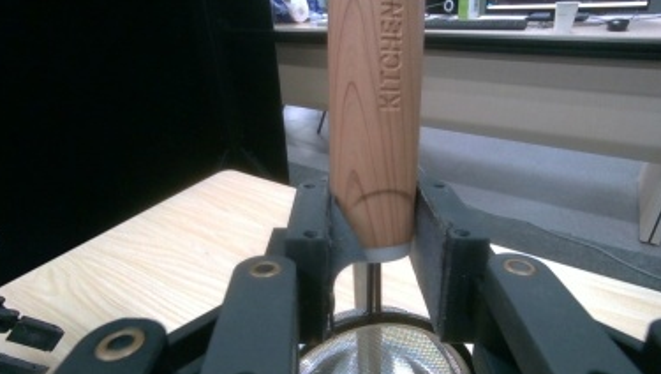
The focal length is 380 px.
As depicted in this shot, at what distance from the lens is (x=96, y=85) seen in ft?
3.627

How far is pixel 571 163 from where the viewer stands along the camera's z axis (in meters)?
1.991

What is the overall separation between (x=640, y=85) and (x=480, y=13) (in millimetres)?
778

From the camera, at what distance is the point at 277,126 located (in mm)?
1523

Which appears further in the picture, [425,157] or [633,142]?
[425,157]

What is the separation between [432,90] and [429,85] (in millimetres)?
26

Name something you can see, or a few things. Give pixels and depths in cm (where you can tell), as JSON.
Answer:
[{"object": "wooden handle", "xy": [374, 103], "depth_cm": 8.9}, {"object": "mesh bowl", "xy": [386, 362]}]

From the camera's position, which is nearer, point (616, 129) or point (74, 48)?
point (74, 48)

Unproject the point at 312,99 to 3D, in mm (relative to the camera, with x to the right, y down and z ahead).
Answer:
(-84, -422, 1848)

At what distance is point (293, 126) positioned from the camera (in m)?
2.784

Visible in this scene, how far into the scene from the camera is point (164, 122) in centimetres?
131.0

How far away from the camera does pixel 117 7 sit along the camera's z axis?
1.113m

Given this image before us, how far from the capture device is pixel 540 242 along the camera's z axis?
1.476 metres

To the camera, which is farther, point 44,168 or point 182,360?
point 44,168

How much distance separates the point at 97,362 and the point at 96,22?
1.295m

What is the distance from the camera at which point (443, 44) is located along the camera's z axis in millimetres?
1432

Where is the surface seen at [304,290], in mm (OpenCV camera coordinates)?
(-5, 21, 78)

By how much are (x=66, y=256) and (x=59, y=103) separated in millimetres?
684
